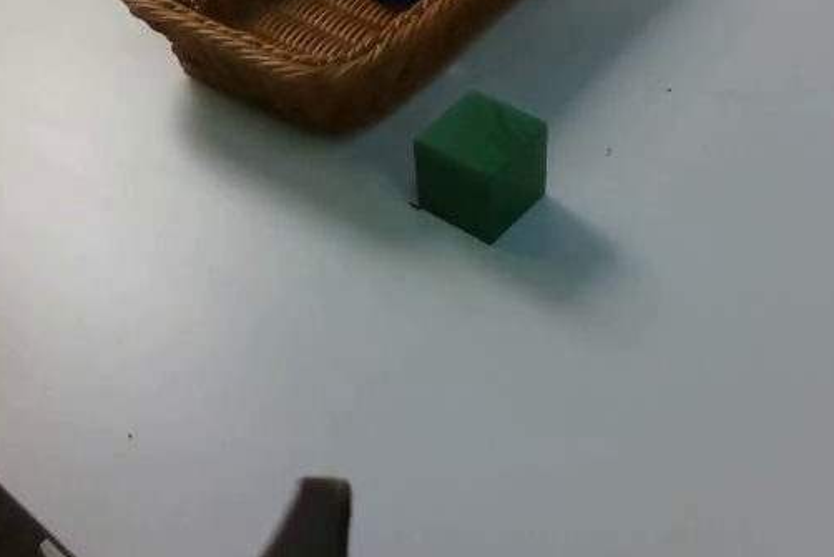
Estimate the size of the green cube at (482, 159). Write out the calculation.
Actual size ≈ 6.7 cm
Endpoints: (449, 222), (511, 108)
Apparent size = sqrt((511 - 449)^2 + (222 - 108)^2) = 130 px
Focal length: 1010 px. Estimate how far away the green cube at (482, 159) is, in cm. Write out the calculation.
Depth = focal length * actual size / apparent size = 1010 * 6.7 / 130 = 52.1 cm
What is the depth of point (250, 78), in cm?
59.1
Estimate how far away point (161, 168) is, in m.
0.597
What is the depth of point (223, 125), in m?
0.618
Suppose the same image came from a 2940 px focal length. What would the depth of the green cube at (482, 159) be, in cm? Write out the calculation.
Depth = focal length * actual size / apparent size = 2940 * 6.7 / 130 = 151.5 cm
